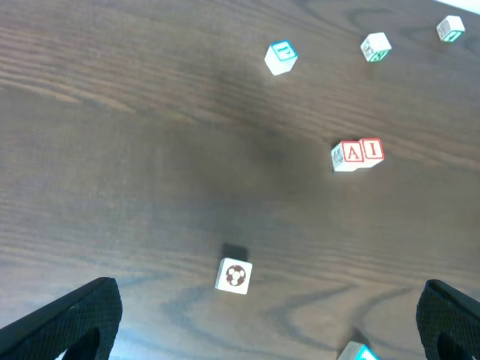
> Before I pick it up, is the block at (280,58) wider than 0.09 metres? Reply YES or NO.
NO.
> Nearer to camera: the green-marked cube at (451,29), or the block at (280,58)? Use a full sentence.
Of the two, the green-marked cube at (451,29) and the block at (280,58), the one nearest the camera is the block.
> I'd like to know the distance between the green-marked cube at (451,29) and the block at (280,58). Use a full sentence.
Going straight from the green-marked cube at (451,29) to the block at (280,58) covers 339 millimetres.
